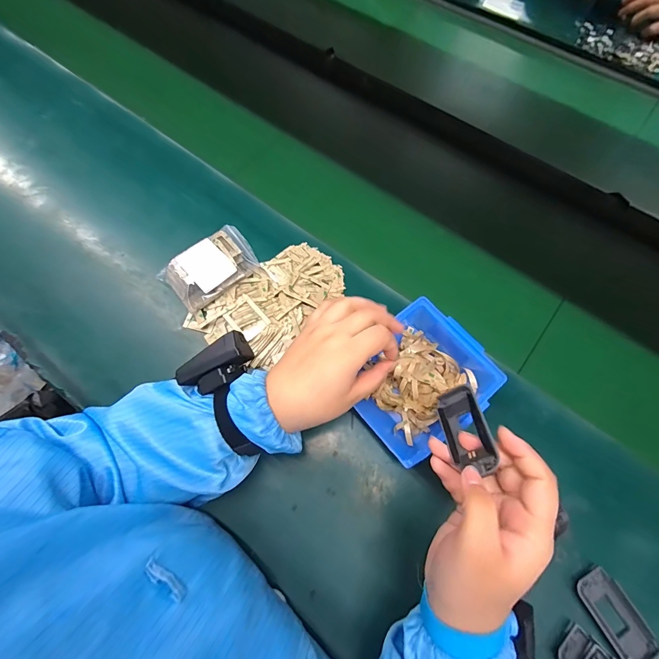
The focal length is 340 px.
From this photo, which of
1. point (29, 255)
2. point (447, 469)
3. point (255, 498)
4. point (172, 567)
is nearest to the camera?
point (172, 567)

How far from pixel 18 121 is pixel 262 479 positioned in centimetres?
70.0

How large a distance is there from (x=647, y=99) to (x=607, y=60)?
0.12 metres

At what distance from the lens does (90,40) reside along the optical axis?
1160 millimetres

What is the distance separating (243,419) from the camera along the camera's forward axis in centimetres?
28.9

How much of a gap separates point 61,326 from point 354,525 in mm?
432

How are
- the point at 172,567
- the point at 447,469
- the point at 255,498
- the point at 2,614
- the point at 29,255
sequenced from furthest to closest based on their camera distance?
the point at 29,255 → the point at 255,498 → the point at 447,469 → the point at 172,567 → the point at 2,614

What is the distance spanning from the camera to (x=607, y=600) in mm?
324

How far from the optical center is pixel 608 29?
670mm

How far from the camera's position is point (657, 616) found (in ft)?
1.21

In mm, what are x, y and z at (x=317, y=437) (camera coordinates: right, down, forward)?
(-13, 121, 382)

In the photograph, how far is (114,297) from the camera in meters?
0.44

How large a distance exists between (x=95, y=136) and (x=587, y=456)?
814mm

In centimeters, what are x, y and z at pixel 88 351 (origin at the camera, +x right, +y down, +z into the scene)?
(-29.9, 2.7, 42.2)

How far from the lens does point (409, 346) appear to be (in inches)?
15.49

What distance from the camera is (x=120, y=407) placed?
0.31 m

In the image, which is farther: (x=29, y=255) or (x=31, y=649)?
(x=29, y=255)

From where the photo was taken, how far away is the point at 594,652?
0.998 feet

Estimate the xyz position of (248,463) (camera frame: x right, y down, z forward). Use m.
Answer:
(-0.078, 0.129, 0.327)

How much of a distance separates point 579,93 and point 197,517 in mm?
939

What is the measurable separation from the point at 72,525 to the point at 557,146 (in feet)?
3.17

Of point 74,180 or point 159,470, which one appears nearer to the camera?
point 159,470

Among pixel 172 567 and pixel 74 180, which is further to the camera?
pixel 74 180
